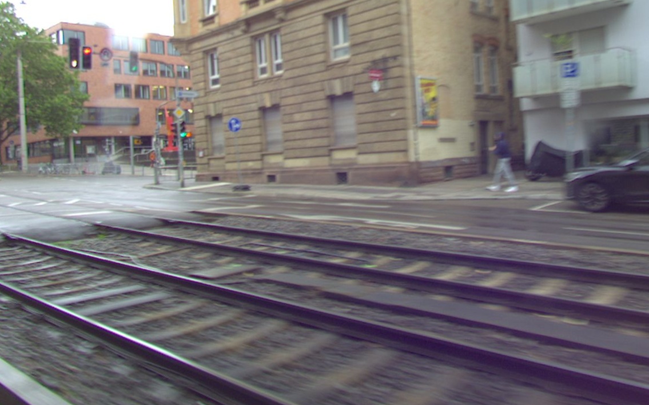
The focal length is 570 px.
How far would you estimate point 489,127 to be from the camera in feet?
81.7

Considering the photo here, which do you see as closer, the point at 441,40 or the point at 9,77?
the point at 441,40

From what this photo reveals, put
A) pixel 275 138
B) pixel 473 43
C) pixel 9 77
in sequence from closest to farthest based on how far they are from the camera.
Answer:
1. pixel 473 43
2. pixel 275 138
3. pixel 9 77

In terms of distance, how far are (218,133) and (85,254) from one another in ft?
64.3

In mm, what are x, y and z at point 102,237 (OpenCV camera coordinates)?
(-4425, 663, 11669)

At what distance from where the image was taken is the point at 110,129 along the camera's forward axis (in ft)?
254

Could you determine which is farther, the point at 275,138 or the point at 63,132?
the point at 63,132

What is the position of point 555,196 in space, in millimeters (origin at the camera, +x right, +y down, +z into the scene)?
(6621, -169, 16171)

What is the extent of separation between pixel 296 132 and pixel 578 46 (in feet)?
38.3

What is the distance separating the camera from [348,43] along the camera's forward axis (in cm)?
2310

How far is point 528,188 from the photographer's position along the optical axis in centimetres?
1932

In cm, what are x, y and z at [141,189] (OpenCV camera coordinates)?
(-996, -72, 3155)

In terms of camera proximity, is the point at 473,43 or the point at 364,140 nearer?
the point at 364,140

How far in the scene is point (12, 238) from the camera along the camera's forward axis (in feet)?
39.1

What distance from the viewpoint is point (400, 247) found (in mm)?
9419

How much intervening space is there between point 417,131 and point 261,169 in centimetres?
863

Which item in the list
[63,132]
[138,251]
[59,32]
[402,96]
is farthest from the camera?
[59,32]

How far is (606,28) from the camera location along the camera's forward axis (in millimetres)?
18790

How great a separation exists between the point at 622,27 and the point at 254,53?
15652mm

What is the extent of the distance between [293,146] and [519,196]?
35.4ft

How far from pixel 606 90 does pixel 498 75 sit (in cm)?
749

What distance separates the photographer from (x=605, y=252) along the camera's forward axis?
754 cm

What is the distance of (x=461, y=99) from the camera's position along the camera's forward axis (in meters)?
23.1
